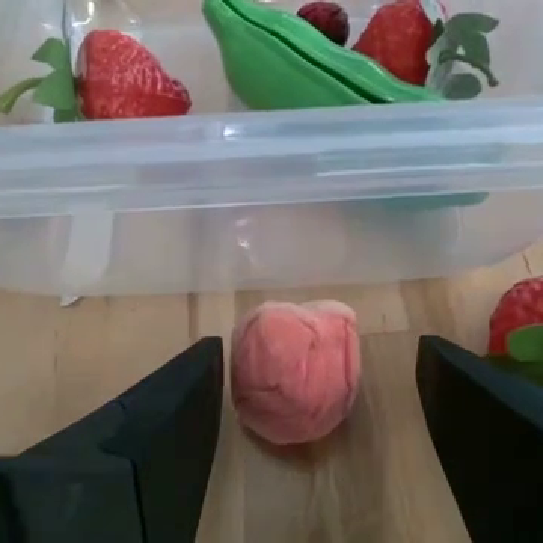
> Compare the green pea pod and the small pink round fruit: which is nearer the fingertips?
It would be the small pink round fruit.
